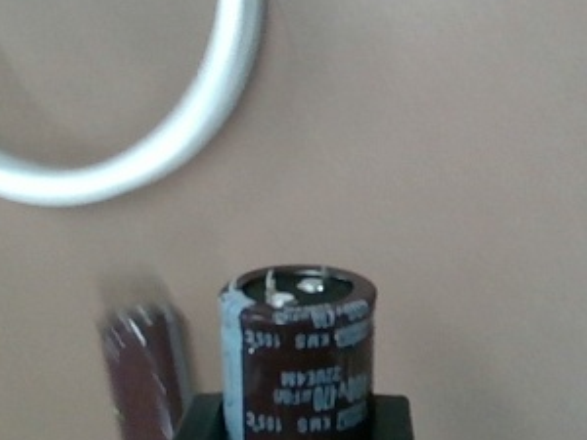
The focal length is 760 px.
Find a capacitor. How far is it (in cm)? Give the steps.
Location: (296, 321)
Opposite edges: (225, 404), (370, 404)
Size in the image = 370 - 225 = 145 px
Real size: about 2.8 cm
Distance from the camera = focal length * real size / size in the image = 760 * 2.8 / 145 = 14.7 cm
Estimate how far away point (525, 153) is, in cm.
28.9
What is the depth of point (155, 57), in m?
0.309
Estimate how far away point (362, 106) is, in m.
0.297
